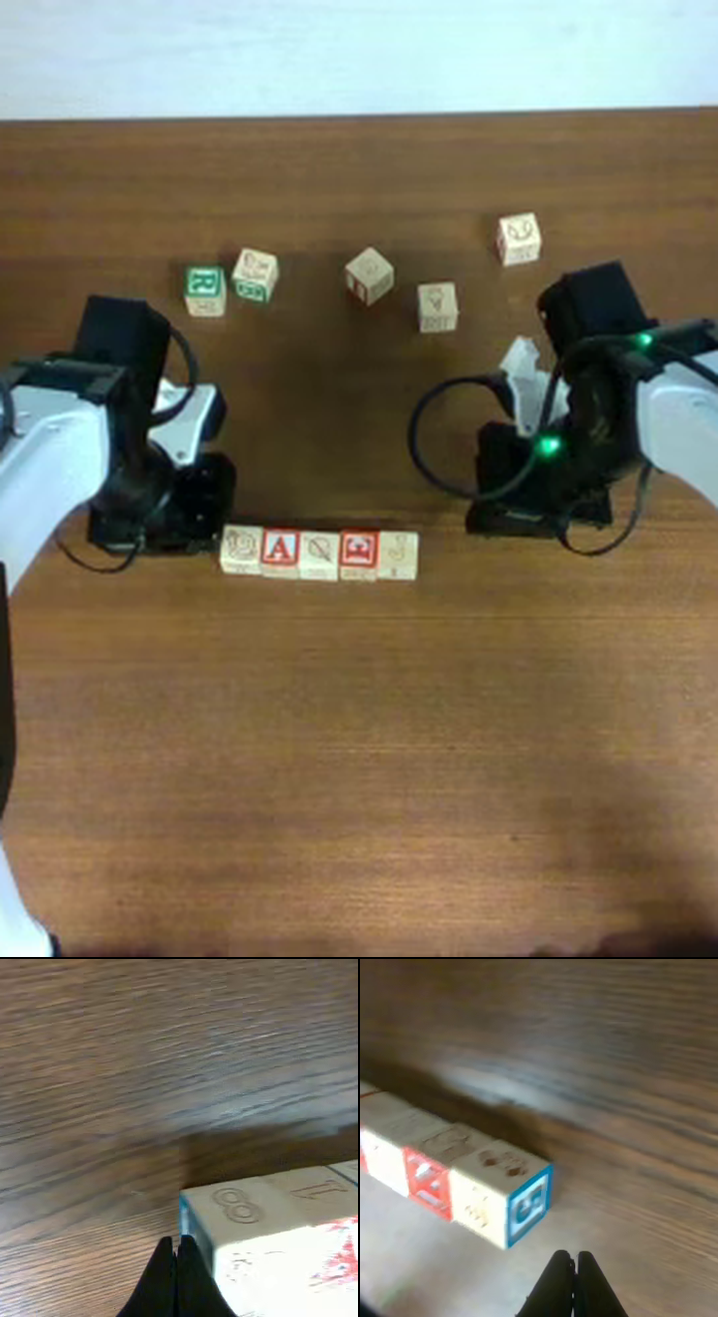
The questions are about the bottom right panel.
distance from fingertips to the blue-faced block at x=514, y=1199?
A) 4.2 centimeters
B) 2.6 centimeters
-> A)
